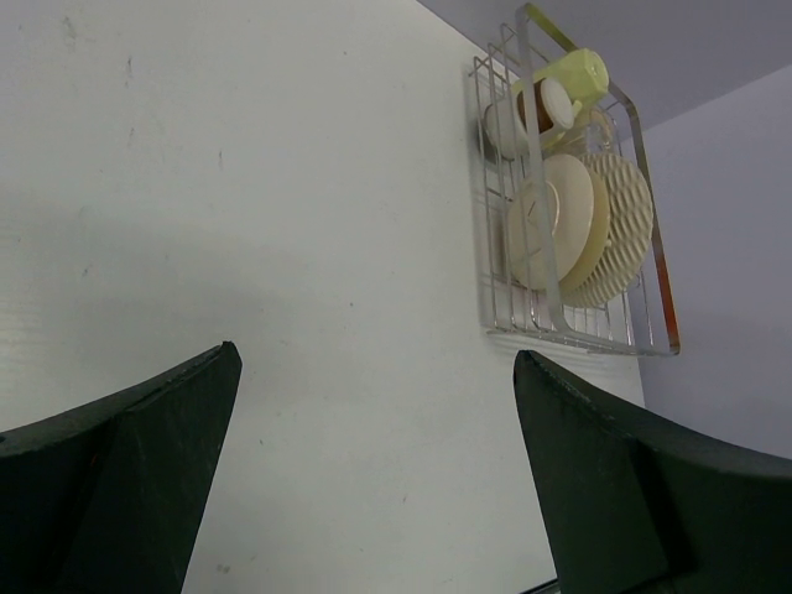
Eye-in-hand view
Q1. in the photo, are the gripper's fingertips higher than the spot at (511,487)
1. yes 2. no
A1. 1

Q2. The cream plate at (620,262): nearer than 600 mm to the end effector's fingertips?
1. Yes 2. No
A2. 1

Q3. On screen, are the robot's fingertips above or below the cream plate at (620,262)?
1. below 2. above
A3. 1

